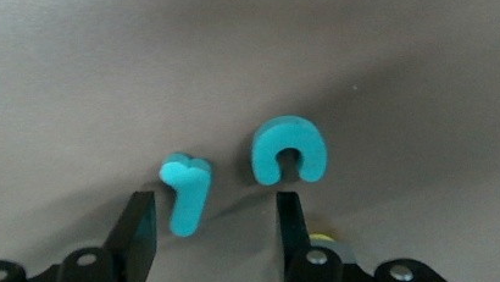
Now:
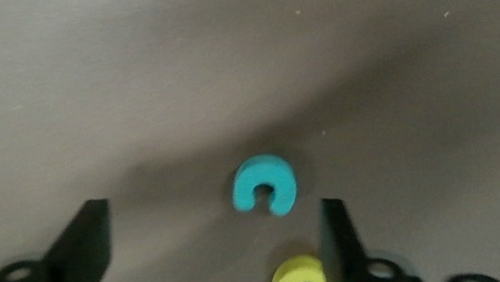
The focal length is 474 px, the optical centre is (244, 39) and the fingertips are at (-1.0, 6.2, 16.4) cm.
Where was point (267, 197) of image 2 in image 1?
[294, 163]
